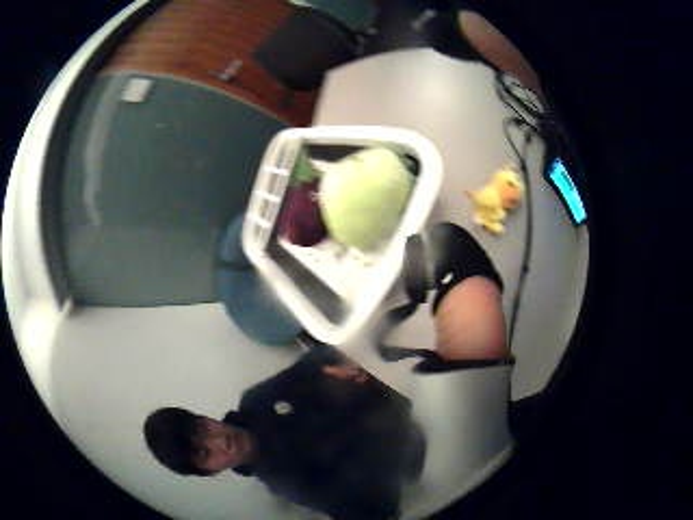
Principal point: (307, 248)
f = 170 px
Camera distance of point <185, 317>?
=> I'd say 1007 mm.
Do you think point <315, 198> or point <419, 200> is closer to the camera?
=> Point <419, 200> is closer to the camera.
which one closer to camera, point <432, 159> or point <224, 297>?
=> That would be point <432, 159>.
